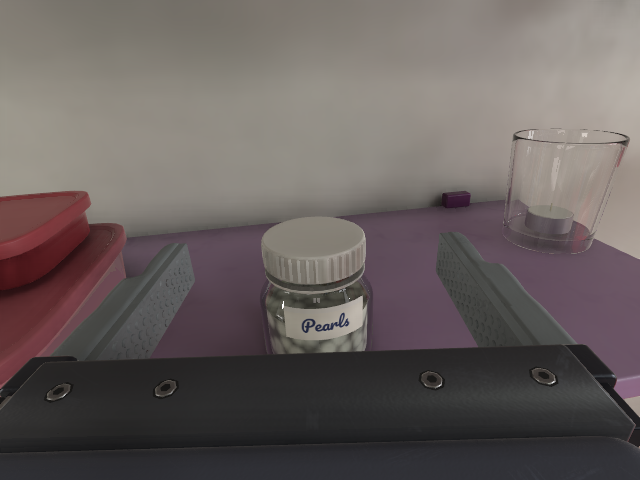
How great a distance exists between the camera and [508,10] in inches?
13.92

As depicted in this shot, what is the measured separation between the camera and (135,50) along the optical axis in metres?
0.32

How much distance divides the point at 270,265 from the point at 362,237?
0.154 ft

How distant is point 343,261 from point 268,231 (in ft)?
0.16

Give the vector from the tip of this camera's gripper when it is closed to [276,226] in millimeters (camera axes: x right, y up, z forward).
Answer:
(-21, 15, 32)

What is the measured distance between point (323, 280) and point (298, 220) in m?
0.05

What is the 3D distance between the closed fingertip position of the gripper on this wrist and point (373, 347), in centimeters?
7.9

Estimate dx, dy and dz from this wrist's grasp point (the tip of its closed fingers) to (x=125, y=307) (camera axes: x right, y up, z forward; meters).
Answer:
(-0.060, -0.014, -0.047)

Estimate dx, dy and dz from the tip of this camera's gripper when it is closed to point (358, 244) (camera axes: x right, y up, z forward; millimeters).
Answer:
(21, 6, 8)

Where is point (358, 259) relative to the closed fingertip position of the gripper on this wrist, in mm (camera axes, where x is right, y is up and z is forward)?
(21, -2, 10)

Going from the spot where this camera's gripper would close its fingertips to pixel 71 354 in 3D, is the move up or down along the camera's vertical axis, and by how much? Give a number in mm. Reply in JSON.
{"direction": "down", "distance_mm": 23}

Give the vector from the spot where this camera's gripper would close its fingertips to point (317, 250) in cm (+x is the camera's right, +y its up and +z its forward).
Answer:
(0.2, 0.3, 0.3)

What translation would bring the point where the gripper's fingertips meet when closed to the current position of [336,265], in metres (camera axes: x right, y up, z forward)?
(0.010, -0.004, 0.001)

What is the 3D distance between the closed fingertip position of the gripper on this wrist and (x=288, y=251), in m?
0.01

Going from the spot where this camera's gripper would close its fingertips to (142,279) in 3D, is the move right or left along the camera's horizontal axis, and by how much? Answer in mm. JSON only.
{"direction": "left", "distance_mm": 61}

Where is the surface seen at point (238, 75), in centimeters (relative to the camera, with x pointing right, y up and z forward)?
(-7.6, 15.3, 33.7)

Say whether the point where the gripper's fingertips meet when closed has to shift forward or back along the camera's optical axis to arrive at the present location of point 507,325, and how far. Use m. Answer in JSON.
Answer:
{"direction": "back", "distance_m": 0.063}

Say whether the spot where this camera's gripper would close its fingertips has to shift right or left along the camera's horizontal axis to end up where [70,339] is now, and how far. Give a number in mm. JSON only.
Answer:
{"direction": "left", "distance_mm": 68}

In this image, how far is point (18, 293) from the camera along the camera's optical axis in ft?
0.68

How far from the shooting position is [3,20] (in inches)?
11.53
